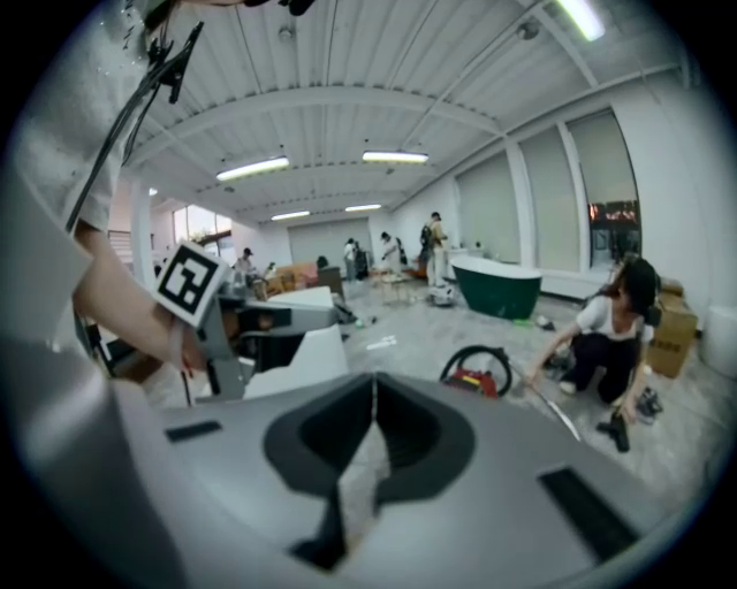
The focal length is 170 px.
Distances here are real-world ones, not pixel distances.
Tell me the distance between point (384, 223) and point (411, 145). Roughly 11.9 ft
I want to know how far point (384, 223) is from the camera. Roughly 20.7 ft
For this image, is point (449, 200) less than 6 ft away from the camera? No
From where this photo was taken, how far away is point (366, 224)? Roughly 20.3 ft
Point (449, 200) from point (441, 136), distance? Roughly 5.5 ft
